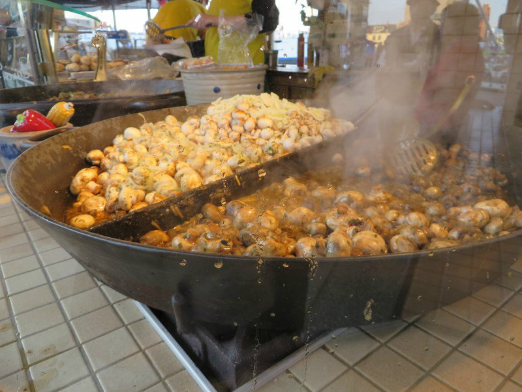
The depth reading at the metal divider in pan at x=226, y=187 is 124 centimeters.
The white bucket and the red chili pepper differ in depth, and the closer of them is the red chili pepper.
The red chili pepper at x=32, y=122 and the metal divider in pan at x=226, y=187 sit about 77 centimeters from each other.
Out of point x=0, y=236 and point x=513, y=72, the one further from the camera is point x=0, y=236.
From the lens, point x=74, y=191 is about 129 centimeters away.
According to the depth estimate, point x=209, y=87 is 182 centimeters from the camera.
